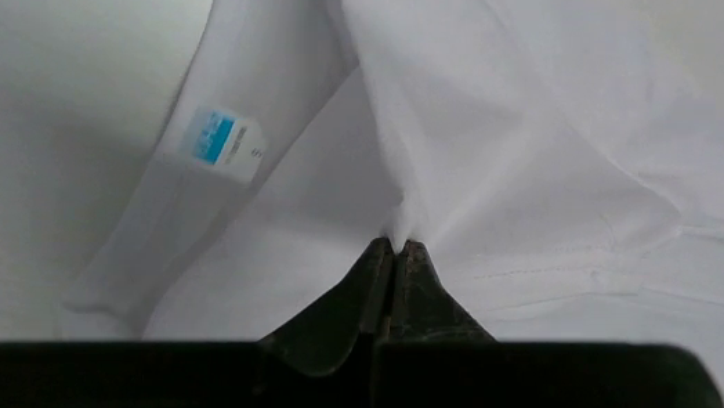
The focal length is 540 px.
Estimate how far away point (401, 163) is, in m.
0.238
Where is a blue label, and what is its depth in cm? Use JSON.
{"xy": [217, 127], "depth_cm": 21.7}
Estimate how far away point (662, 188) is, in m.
0.312
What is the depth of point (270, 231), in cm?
23.9
